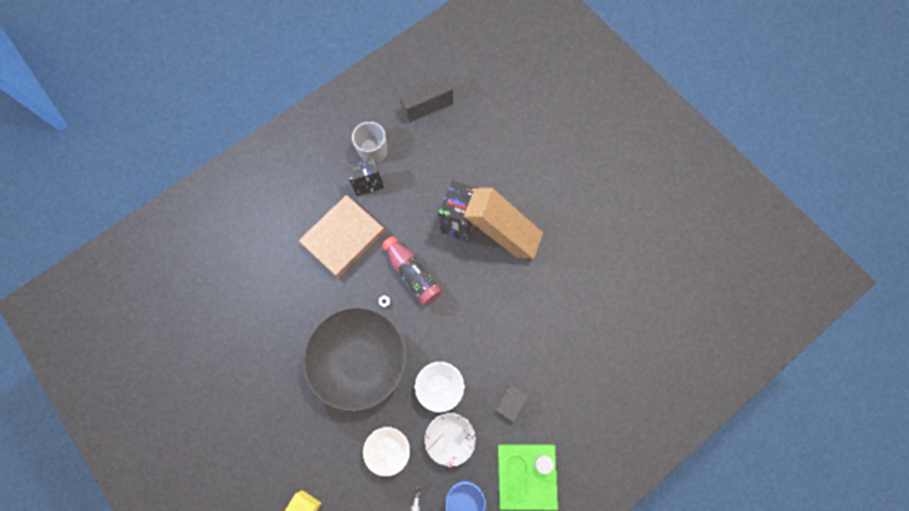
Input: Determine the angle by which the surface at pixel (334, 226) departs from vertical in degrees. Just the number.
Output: 90
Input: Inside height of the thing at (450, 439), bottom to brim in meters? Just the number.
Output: 0.03
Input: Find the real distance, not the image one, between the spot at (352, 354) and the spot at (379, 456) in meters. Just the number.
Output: 0.20
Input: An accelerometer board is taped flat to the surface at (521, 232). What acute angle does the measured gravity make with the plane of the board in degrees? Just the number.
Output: 41
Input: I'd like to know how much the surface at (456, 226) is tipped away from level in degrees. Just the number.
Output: 89
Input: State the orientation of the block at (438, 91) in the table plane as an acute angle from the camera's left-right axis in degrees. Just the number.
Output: 25
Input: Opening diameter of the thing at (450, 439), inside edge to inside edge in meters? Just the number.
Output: 0.09
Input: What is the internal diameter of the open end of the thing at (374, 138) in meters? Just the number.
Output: 0.06
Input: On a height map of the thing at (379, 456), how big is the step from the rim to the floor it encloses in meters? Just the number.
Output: 0.04
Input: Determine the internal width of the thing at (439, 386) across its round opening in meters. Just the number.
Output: 0.09
